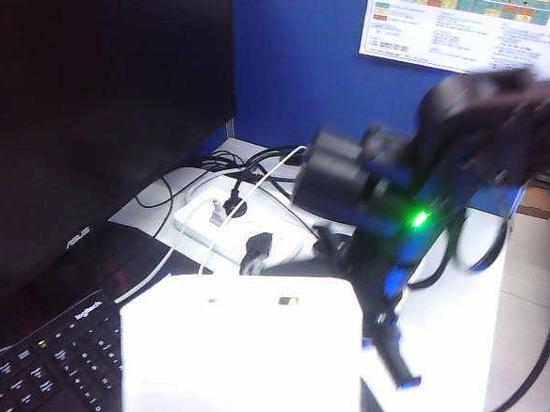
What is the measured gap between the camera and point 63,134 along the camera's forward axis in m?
0.374

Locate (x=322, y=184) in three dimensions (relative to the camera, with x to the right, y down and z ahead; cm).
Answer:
(3.1, -1.4, 28.0)

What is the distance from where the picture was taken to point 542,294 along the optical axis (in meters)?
1.669

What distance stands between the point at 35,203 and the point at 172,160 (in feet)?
0.601

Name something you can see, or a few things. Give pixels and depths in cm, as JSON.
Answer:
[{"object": "keyboard", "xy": [40, 379], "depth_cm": 44.8}]

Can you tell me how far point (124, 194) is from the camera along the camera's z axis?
474mm

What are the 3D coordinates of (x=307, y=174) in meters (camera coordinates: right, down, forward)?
(0.021, -0.021, 0.278)

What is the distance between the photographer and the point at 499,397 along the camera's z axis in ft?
4.395

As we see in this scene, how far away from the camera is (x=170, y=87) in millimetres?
478

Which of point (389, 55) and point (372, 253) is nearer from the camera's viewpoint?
point (372, 253)

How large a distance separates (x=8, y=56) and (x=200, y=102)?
24.9cm

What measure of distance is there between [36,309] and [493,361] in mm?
1436

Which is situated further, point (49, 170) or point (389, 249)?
point (49, 170)

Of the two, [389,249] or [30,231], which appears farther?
[30,231]

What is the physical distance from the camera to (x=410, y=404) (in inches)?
19.65

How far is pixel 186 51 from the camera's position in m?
0.481

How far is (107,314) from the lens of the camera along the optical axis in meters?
0.508

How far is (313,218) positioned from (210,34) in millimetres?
316
